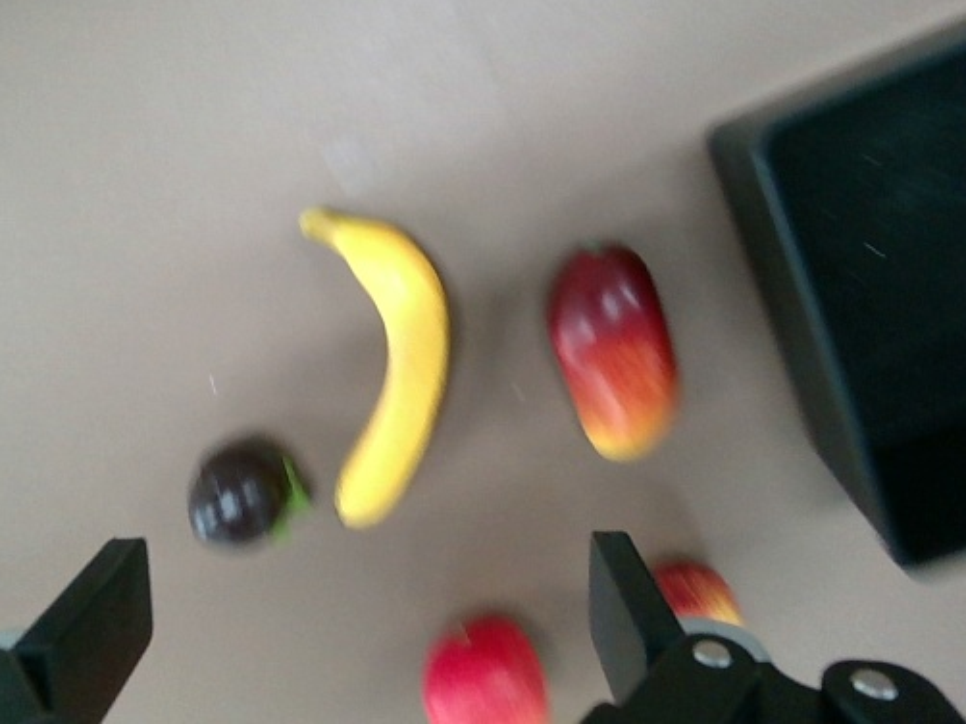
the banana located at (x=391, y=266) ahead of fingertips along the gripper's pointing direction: 9.8 inches
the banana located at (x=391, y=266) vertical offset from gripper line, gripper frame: 1.7 inches up
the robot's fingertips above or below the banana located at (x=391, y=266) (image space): below
